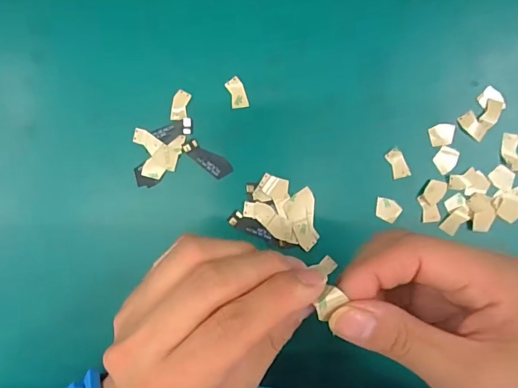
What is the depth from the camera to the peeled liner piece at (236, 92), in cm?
29.2
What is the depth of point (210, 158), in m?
0.29
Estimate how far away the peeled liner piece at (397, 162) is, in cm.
28.9
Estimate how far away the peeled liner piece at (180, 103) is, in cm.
29.3
